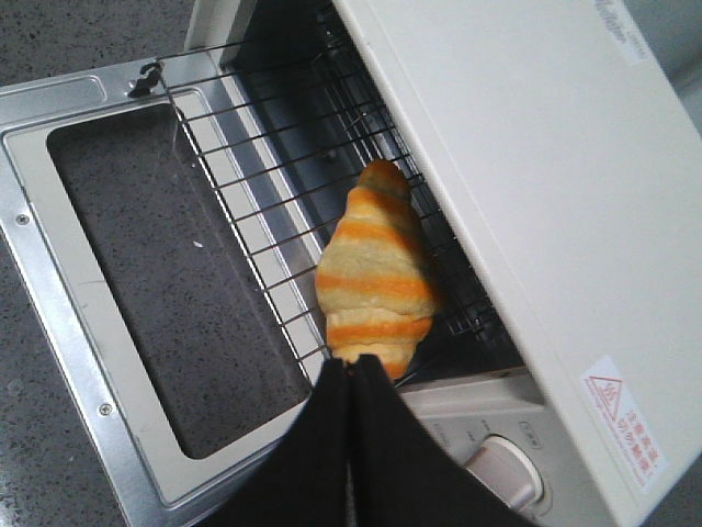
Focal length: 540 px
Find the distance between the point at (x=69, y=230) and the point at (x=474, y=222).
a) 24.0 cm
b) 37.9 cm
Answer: a
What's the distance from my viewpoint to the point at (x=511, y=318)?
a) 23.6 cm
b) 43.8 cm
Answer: a
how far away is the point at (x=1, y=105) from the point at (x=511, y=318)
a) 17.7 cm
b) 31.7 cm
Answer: b
